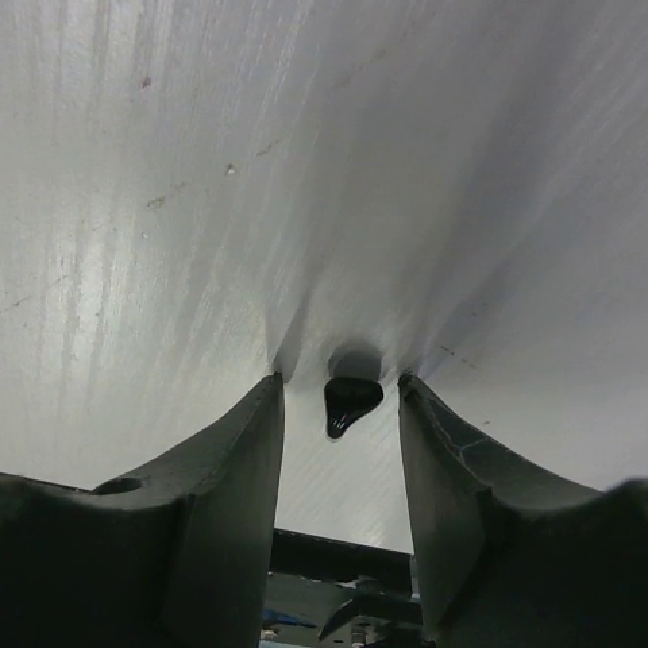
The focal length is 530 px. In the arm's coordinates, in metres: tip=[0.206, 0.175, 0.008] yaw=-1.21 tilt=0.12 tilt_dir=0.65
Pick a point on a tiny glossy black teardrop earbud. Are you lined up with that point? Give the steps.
Tiny glossy black teardrop earbud: pixel (351, 402)
Going straight down, the gripper lands at: (341, 385)
Gap right in the picture ≈ 0.003 m
Gap up in the picture ≈ 0.001 m
Picture right, in the arm's axes = (cos(yaw), sin(yaw)) = (cos(-1.21), sin(-1.21)) = (0.353, -0.936)
Picture up, in the arm's axes = (-sin(yaw), cos(yaw)) = (0.936, 0.353)
Move = gap right × picture right + gap up × picture up = 0.003 × (0.353, -0.936) + 0.001 × (0.936, 0.353) = (0.002, -0.002) m
Goal = tip + move = (0.206, 0.175) + (0.002, -0.002) = (0.208, 0.173) m
Length of the move = √(0.002² + (-0.002)²) = 0.003 m
Lined up (within 0.02 m)? 0.003 < 0.02, so yes
